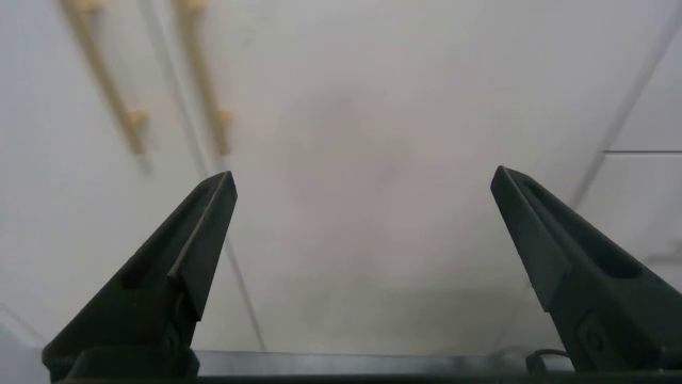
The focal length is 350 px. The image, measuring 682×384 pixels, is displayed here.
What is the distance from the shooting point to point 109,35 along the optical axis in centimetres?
22.7

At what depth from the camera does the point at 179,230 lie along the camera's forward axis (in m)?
0.09

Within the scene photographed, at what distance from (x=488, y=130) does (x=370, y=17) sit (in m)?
0.13

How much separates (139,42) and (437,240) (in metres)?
0.32

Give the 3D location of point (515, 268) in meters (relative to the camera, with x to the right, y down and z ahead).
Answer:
(0.205, 0.086, 0.397)

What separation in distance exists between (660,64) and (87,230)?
0.53 meters

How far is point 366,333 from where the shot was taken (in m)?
0.51

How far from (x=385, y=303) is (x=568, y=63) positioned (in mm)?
334

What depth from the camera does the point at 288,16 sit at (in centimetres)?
21.9

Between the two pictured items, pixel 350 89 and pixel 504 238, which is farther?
pixel 504 238

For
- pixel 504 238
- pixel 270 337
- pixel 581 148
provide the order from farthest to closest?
pixel 270 337
pixel 504 238
pixel 581 148

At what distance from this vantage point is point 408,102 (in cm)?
25.9

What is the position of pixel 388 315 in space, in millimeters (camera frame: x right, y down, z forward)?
(67, 167, 473)

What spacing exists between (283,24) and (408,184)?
168 mm

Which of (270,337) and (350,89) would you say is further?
(270,337)

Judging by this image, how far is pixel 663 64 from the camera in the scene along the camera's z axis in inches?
9.38

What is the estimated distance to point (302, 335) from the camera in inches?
20.38

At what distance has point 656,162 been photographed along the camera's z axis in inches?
11.60

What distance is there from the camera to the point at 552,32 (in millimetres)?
224

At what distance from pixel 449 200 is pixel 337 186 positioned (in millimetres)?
107

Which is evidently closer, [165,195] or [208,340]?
[165,195]

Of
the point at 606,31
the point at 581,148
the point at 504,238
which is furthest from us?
the point at 504,238

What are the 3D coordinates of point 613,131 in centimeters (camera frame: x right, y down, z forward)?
(22.2, -5.1, 27.4)
